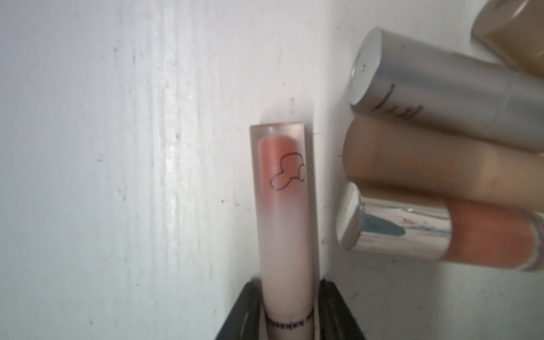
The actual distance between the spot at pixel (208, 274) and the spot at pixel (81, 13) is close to 93 millimeters.
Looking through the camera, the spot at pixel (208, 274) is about 95 millimeters away.
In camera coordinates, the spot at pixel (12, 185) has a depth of 86 millimeters.
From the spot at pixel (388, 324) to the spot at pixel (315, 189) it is 67 millimeters.
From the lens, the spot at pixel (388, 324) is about 102 millimeters away.
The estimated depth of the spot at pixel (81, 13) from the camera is 77 millimeters.
